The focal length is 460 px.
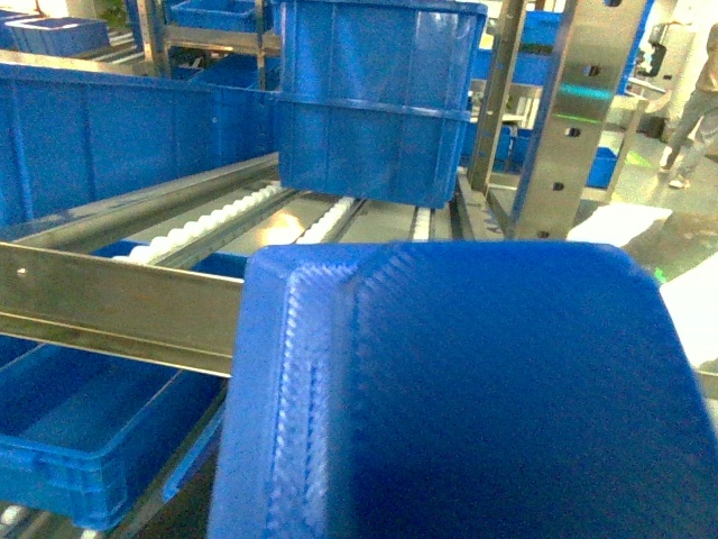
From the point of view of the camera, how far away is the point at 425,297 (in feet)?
0.200

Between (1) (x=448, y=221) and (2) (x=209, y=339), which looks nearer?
(2) (x=209, y=339)

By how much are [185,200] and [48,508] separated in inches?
21.90

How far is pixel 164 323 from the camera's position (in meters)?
0.403

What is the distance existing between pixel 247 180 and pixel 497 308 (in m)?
0.912

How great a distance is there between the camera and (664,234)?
91.2cm

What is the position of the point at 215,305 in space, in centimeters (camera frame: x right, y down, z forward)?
(-13.1, 2.2, 38.7)

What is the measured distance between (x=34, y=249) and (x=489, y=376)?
0.457 m

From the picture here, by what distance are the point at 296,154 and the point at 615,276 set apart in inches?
32.74

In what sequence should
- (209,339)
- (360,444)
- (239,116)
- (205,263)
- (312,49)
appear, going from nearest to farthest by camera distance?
(360,444) → (209,339) → (205,263) → (312,49) → (239,116)

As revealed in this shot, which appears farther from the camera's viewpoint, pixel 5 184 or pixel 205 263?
pixel 205 263

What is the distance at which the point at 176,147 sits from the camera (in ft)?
2.481

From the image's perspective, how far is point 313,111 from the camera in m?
0.803

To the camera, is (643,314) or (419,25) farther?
(419,25)

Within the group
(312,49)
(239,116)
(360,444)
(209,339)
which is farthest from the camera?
(239,116)

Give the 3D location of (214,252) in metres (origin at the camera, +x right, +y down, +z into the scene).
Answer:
(-0.210, -0.039, 0.616)

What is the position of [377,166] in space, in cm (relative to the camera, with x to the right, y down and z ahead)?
(1.4, -20.6, 82.2)

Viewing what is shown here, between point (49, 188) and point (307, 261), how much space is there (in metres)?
0.573

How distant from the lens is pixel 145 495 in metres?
0.810

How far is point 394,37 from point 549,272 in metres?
0.774

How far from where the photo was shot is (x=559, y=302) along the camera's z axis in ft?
0.200

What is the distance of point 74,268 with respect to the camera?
0.394 metres

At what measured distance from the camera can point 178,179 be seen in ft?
2.391
